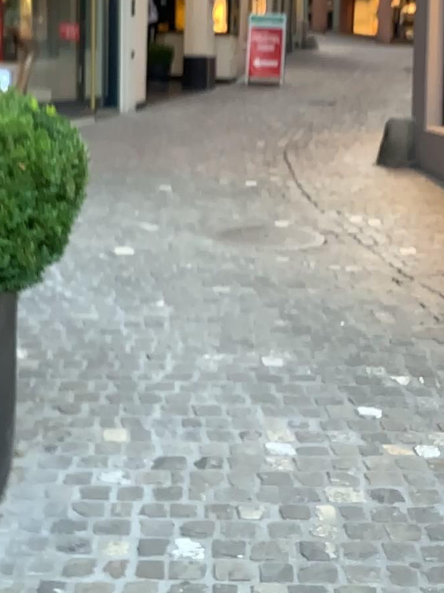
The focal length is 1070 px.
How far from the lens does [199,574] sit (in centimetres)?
258

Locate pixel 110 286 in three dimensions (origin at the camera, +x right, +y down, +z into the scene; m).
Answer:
(-0.51, -0.05, 4.94)

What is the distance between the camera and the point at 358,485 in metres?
3.08

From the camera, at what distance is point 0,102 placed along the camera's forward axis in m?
2.67

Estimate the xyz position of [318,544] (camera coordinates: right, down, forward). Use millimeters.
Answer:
(243, 612, 2736)

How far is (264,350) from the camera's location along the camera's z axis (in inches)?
166

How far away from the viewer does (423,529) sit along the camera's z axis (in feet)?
9.30

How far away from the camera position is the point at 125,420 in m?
3.48

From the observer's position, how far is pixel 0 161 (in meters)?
2.48

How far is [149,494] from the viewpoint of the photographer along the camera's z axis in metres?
2.98

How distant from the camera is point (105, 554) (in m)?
2.66
